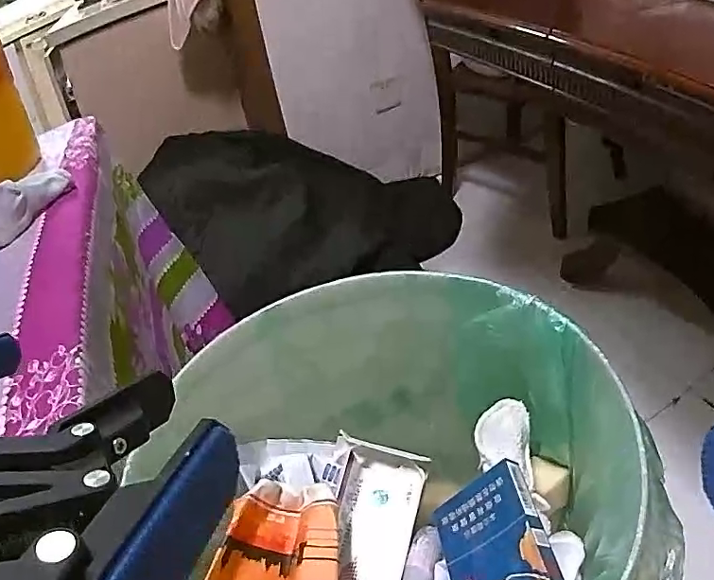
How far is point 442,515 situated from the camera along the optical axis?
0.957 feet

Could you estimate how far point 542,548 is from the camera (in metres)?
0.234

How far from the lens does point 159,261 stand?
849 mm

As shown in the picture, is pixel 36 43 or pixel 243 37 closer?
pixel 243 37

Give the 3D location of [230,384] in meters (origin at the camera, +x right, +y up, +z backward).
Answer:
(-0.072, -0.052, -0.318)

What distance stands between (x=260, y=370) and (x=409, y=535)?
0.122m

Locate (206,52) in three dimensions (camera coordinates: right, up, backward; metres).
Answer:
(-0.479, 0.698, -1.620)

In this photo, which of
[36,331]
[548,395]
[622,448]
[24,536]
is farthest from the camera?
[36,331]

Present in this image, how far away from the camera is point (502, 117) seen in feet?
5.960

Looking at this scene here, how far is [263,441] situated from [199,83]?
5.176 feet

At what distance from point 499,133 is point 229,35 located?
926mm

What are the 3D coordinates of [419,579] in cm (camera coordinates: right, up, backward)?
(2.7, -15.1, -27.7)

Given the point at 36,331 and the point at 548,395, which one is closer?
the point at 548,395

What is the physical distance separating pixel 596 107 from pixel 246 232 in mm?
985

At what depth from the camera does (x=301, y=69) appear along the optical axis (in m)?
1.514

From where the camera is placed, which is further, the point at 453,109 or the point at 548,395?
the point at 453,109

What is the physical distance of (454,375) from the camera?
34.0 centimetres

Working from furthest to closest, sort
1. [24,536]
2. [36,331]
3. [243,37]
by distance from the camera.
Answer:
[243,37], [36,331], [24,536]

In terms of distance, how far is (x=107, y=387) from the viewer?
0.372 metres

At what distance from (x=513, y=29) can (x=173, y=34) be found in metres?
1.168

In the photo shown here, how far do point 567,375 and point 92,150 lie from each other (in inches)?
23.76

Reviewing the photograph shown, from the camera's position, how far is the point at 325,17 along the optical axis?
1.455 metres

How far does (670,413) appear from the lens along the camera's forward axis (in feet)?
3.179
